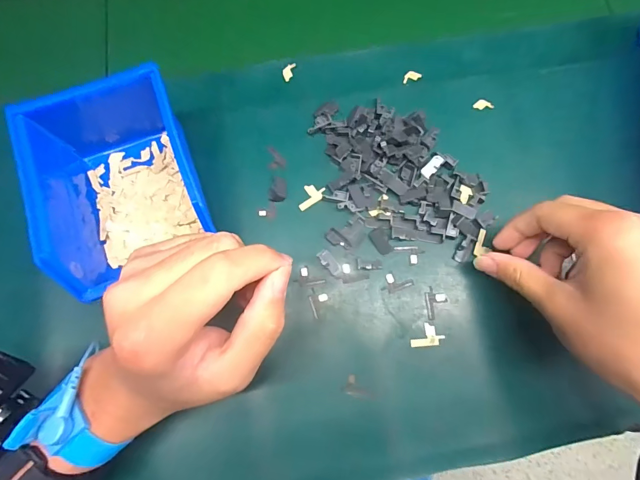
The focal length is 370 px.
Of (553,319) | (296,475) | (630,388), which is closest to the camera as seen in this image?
(630,388)

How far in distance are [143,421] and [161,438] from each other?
6.6 centimetres

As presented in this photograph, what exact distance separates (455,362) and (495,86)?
24.8 cm

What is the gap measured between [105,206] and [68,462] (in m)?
0.187

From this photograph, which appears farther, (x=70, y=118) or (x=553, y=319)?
(x=70, y=118)

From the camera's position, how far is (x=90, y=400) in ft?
0.701

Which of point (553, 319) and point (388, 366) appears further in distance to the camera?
point (388, 366)

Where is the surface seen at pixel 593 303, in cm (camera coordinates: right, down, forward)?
(15.4, 3.6, 20.9)

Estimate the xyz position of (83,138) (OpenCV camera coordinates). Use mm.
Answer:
(-191, -82, 300)

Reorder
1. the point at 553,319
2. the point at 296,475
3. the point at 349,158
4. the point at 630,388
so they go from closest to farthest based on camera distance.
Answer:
the point at 630,388 → the point at 553,319 → the point at 296,475 → the point at 349,158

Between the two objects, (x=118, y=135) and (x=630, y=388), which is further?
(x=118, y=135)

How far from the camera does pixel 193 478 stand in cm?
26.7

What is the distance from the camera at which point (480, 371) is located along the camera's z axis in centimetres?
28.5

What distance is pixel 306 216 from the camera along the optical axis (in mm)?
313

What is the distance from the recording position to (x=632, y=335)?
0.195 metres

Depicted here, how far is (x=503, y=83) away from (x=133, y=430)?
0.396 metres

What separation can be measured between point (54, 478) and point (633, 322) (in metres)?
0.330

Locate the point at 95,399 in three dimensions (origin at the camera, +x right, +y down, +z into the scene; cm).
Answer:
(-13.0, 9.2, 21.4)

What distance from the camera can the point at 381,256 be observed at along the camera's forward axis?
0.304 metres

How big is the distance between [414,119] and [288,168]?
4.57 inches

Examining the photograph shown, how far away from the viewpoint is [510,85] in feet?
1.109

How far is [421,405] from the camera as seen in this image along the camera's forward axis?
28.1 cm

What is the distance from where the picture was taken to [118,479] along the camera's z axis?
262 mm
